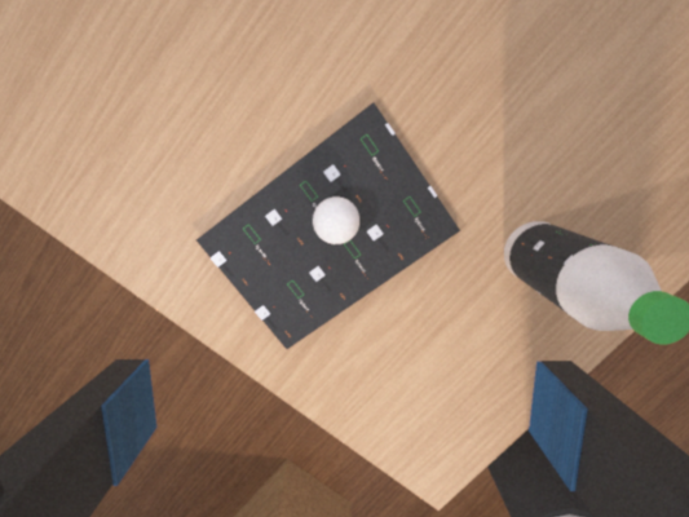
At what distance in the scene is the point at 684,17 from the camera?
399mm

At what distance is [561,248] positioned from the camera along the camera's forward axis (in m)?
0.35

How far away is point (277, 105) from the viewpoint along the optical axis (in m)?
0.41

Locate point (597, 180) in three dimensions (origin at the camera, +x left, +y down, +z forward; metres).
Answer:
(-0.241, -0.075, 0.432)

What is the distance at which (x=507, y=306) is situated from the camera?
46.2 cm

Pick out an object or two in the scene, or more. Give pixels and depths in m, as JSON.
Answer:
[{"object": "bottle", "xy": [596, 282], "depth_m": 0.307}, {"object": "book", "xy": [310, 268], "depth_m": 0.437}, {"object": "ball", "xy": [336, 220], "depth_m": 0.383}]

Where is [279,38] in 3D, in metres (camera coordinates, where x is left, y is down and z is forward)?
(0.059, -0.198, 0.396)

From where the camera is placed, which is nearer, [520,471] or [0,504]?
[0,504]

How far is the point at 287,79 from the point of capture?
40.5 centimetres

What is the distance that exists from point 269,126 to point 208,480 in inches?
59.03

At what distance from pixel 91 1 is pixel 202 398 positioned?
1.30 meters

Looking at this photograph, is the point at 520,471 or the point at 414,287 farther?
the point at 520,471

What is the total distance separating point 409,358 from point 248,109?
0.988ft

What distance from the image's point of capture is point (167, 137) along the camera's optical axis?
415mm

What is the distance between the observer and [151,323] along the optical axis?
138.2 cm

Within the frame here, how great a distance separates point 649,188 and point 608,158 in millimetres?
52

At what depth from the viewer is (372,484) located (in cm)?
154.1
